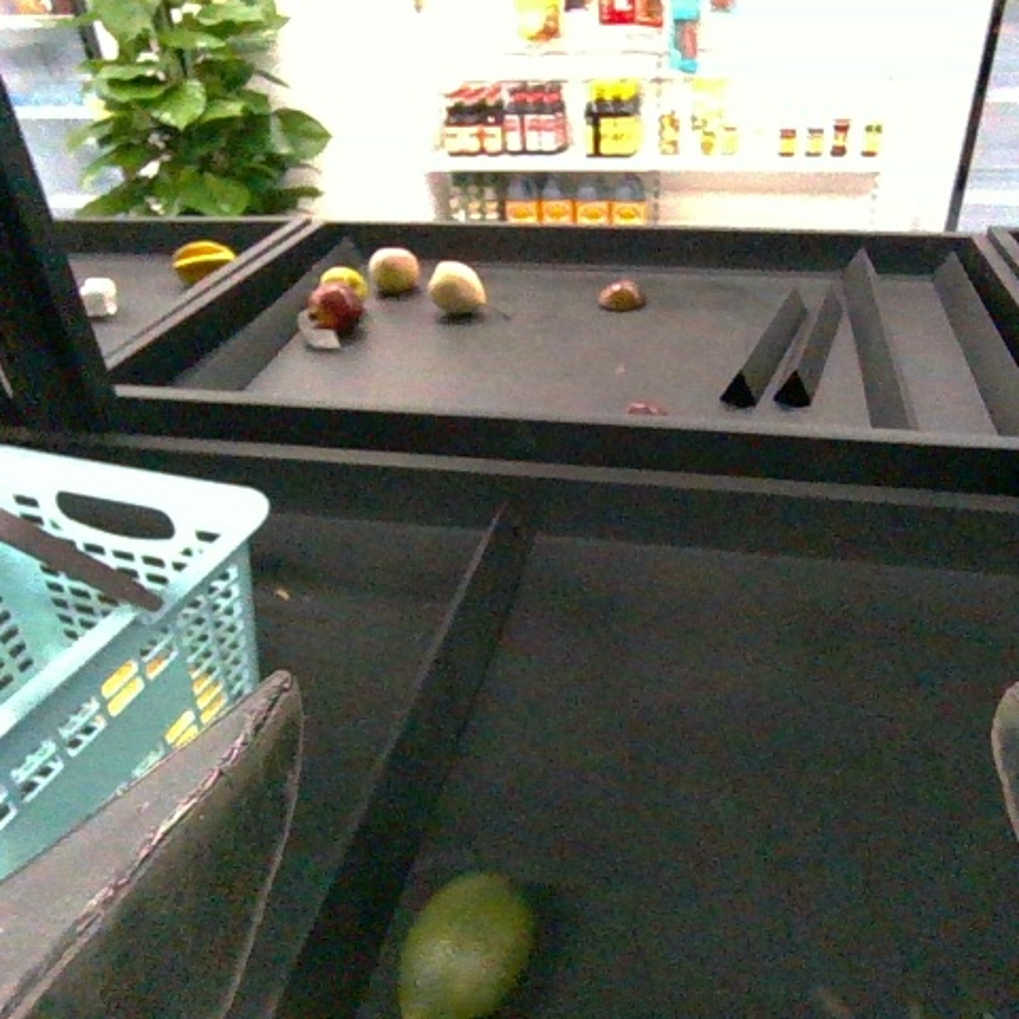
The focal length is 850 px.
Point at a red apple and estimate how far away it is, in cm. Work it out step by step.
Location: (334, 306)
Opposite edges: (316, 288), (353, 326)
Apparent size = √((353 - 316)² + (326 - 288)²) = 53 px
Actual size ≈ 8.2 cm
Distance from the camera = focal length · actual size / apparent size = 850 · 8.2 / 53 = 131.5 cm
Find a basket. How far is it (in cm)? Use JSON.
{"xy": [83, 684], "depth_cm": 43.2}
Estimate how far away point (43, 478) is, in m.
0.560
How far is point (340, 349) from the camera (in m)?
1.245
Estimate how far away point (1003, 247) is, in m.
1.326
